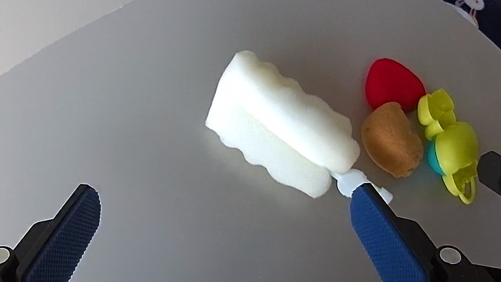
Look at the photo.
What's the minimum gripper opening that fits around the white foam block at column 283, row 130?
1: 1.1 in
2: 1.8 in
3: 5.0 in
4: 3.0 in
2: 1.8 in
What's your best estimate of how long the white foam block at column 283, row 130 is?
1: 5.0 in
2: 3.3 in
2: 3.3 in
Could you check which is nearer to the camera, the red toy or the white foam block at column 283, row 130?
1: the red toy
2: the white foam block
2: the white foam block
